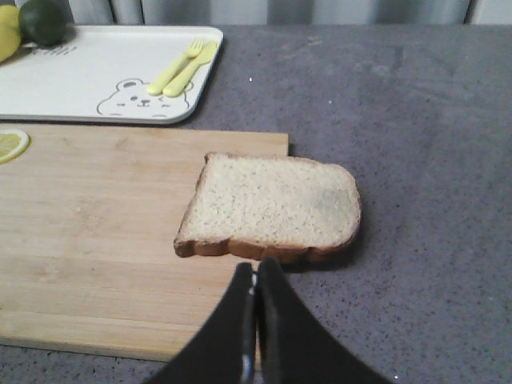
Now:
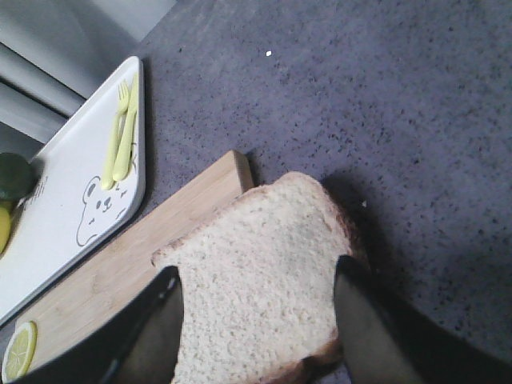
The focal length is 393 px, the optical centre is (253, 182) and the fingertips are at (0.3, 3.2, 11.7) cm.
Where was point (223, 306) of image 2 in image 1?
[261, 202]
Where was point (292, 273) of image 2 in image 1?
[318, 210]
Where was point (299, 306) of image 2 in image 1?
[316, 225]
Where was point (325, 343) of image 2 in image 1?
[327, 245]
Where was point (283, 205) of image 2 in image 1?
[325, 177]
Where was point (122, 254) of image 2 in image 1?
[159, 139]
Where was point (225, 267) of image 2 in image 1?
[270, 185]
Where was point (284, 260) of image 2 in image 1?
[315, 201]
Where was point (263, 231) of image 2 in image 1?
[306, 182]
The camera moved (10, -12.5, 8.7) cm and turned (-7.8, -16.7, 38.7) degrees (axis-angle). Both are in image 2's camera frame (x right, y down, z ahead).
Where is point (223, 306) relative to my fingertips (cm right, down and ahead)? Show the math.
Same point in image 1: (261, 202)
Lens distortion: small
Corrected for the turn = (261, 202) rotated by (7.8, 16.7, -38.7) degrees = (365, 103)
Shift in y = 103 − 306 = -203 px
Pixels from centre = 103 − 182 = -79 px
Depth = (focal length × move down − pixels from centre × move ahead) ÷ shift = (393 × (-12.5) − (-79) × 8.7) ÷ (-203) = (-4912.5 − (-687.3)) ÷ (-203) = -4225.2 ÷ (-203) = 20.8 cm
Right of the camera = (x − centre x) × depth ÷ focal length = (223 − 253) × 20.8 ÷ 393 = -1.6 cm
Down from the camera = (y − centre y) × depth ÷ focal length = (306 − 182) × 20.8 ÷ 393 = 6.6 cm
Offset = (right, down, depth) − fingertips = (-1.6, 6.6, 20.8) − (0.3, 3.2, 11.7) = (-1.9, 3.4, 9.1) cm
Would closing now pinch that exact spot? no
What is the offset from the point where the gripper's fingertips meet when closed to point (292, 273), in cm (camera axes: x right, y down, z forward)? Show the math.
Same point in image 1: (318, 210)
Lens distortion: small
Corrected for the turn = (318, 210) rotated by (7.8, 16.7, -38.7) degrees = (423, 68)
Shift in y = 68 − 273 = -205 px
Pixels from centre = 68 − 182 = -114 px
Depth = (focal length × move down − pixels from centre × move ahead) ÷ shift = (393 × (-12.5) − (-114) × 8.7) ÷ (-205) = (-4912.5 − (-991.8)) ÷ (-205) = -3920.7 ÷ (-205) = 19.1 cm
Right of the camera = (x − centre x) × depth ÷ focal length = (292 − 253) × 19.1 ÷ 393 = 1.9 cm
Down from the camera = (y − centre y) × depth ÷ focal length = (273 − 182) × 19.1 ÷ 393 = 4.4 cm
Offset = (right, down, depth) − fingertips = (1.9, 4.4, 19.1) − (0.3, 3.2, 11.7) = (1.6, 1.2, 7.4) cm
Would closing now pinch that exact spot? no
